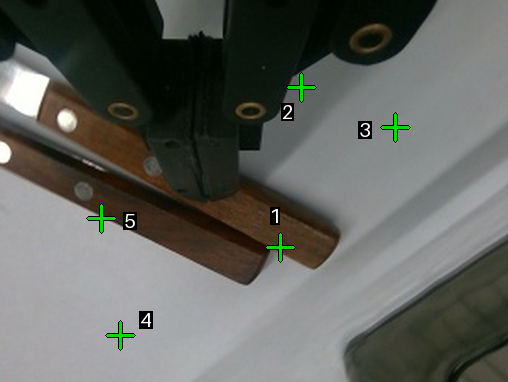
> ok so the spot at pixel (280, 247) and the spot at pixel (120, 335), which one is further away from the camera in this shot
the spot at pixel (120, 335)
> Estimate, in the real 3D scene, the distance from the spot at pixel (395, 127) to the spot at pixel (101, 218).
around 0.100 metres
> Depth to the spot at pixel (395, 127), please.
around 0.109 metres
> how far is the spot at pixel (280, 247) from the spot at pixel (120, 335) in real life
around 0.080 metres
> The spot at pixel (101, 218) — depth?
around 0.125 metres
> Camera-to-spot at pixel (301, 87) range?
around 0.106 metres
